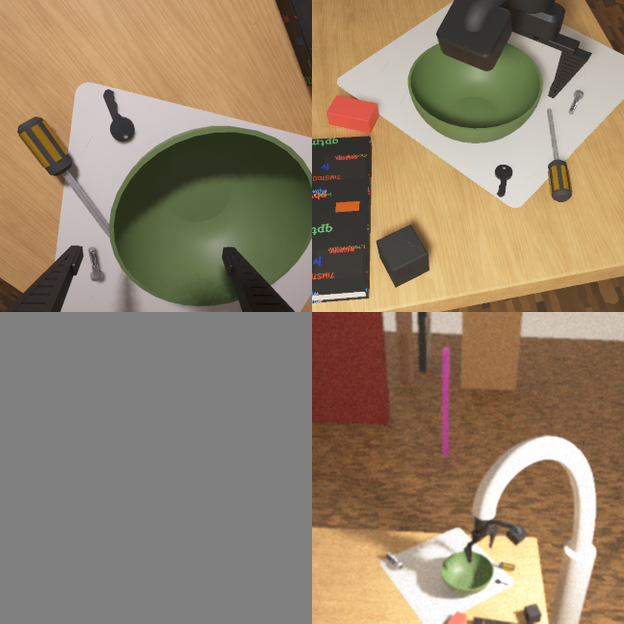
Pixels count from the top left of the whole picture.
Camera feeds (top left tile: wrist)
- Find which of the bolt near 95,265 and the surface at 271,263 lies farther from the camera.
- Measured from the camera, the farther of the bolt near 95,265 and the surface at 271,263 is the bolt near 95,265.
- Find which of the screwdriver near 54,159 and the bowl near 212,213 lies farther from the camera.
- Measured from the camera, the farther of the screwdriver near 54,159 and the bowl near 212,213 is the bowl.
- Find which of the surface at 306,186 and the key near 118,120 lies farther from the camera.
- Measured from the camera, the farther of the surface at 306,186 and the key near 118,120 is the key near 118,120.
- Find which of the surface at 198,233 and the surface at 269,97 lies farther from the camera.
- Measured from the camera, the farther of the surface at 198,233 and the surface at 269,97 is the surface at 198,233.
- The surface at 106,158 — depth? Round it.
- Measured from the camera, the surface at 106,158 is 0.21 m away.
